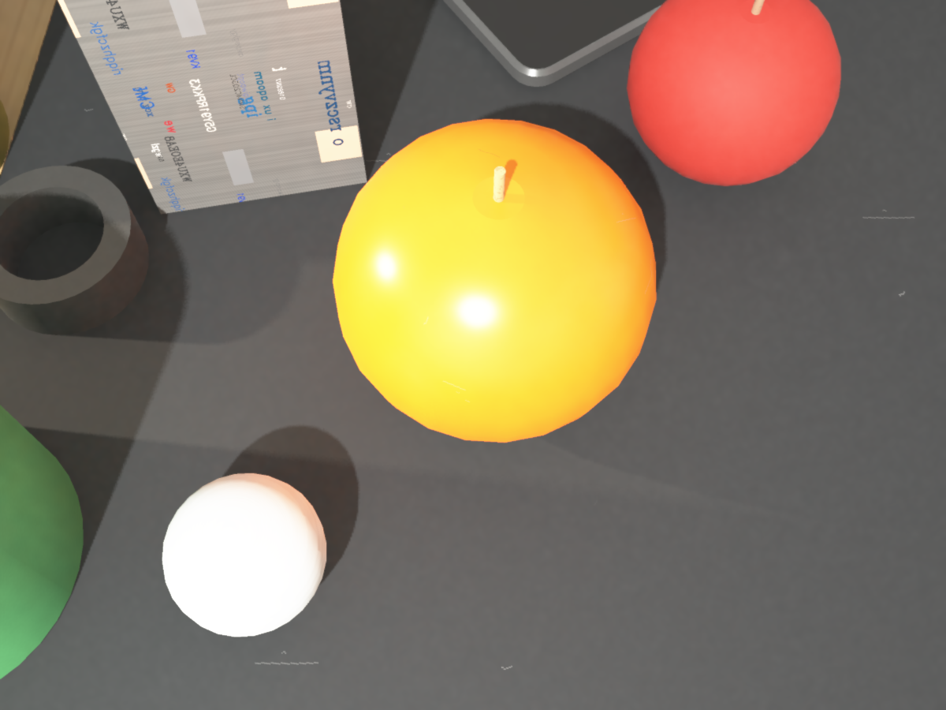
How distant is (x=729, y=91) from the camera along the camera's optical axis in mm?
282

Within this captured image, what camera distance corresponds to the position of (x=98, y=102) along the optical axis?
0.341 metres

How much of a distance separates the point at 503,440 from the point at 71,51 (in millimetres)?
213

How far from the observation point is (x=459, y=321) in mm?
229

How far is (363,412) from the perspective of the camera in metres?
0.293

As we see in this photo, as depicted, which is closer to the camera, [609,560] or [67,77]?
[609,560]

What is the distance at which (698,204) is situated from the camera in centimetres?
32.5

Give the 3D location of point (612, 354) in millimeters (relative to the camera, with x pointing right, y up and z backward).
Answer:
(33, 0, -243)

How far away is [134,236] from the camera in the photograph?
30.1 centimetres

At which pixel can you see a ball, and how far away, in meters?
(244, 554), 0.235 meters

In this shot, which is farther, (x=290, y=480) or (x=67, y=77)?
(x=67, y=77)

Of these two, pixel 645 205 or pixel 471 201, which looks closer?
pixel 471 201

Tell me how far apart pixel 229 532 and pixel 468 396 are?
64mm

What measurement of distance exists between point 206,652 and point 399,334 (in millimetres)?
100

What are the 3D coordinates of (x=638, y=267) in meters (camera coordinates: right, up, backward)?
(0.039, 0.021, -0.244)

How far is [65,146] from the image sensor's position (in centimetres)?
33.3

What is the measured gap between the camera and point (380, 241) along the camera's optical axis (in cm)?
23.8
